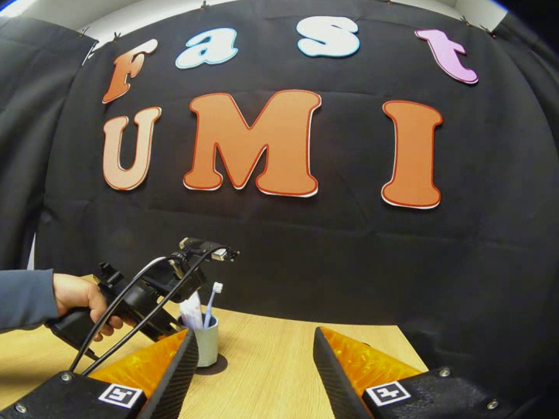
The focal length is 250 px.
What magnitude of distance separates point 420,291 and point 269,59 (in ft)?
2.632

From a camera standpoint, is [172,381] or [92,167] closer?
[172,381]

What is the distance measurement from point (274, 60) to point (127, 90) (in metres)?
0.559

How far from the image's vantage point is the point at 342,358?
0.329 ft

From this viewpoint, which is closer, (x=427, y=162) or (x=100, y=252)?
(x=427, y=162)

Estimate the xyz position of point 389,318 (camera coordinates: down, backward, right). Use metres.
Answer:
(0.324, -0.559, 0.306)

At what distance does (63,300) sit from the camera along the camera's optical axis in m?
0.190

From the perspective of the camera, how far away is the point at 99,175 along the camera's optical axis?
734 millimetres

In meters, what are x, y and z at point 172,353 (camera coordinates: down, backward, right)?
(0.086, -0.101, -0.055)

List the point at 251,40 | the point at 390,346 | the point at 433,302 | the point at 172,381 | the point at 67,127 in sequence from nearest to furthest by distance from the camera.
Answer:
1. the point at 172,381
2. the point at 390,346
3. the point at 433,302
4. the point at 251,40
5. the point at 67,127

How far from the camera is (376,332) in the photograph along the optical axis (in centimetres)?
53.6

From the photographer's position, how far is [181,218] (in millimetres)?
658

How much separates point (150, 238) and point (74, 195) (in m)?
0.439

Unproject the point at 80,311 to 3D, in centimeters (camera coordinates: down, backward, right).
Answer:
(13.7, -20.2, -24.0)

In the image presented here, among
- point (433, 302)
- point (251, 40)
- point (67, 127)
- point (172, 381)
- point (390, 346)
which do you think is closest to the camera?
point (172, 381)

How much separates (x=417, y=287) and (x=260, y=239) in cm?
43.3

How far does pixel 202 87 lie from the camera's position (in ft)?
2.041

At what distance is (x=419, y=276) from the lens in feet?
1.734

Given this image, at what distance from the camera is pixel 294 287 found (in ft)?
1.991

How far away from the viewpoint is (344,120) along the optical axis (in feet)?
1.760

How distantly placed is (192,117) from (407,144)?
56.6 centimetres

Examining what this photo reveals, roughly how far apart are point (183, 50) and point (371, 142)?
70.4 centimetres

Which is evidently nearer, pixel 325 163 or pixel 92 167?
pixel 325 163
